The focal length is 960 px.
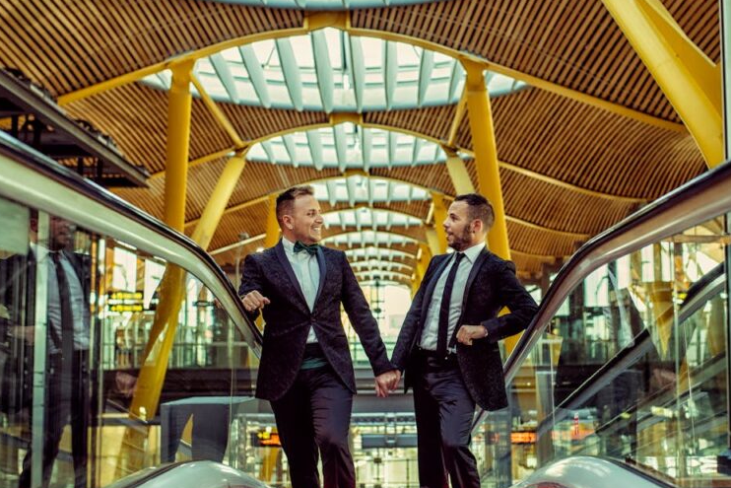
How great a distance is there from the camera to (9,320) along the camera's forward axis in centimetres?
236

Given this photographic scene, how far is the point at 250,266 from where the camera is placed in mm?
4267

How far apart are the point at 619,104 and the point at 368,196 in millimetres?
19763

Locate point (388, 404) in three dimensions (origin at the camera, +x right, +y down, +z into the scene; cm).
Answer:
(53, 365, 2170)

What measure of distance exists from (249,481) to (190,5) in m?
15.4

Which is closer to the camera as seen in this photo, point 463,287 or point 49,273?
point 49,273

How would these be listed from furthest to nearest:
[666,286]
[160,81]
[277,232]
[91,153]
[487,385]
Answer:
[277,232], [160,81], [91,153], [487,385], [666,286]

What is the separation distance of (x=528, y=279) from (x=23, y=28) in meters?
31.0

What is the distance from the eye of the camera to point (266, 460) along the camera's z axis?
6272 mm

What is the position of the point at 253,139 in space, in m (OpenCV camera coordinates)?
(-3.17, -2.96, 27.37)

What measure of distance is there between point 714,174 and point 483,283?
1901 mm

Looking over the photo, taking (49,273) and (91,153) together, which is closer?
(49,273)

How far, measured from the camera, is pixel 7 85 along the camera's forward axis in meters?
12.1

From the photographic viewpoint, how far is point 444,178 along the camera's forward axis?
3304 cm

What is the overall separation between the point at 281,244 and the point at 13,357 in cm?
210

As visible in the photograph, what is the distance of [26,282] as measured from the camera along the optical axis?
7.95 ft

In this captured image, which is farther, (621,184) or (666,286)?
(621,184)

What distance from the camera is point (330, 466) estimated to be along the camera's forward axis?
409 cm

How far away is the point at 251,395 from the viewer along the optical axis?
574cm

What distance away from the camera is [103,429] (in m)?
2.87

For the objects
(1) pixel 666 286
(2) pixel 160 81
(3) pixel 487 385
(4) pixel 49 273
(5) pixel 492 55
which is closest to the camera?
(4) pixel 49 273

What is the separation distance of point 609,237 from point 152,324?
1778 millimetres

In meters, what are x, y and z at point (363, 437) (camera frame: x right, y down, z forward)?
(-0.07, 5.83, 28.82)
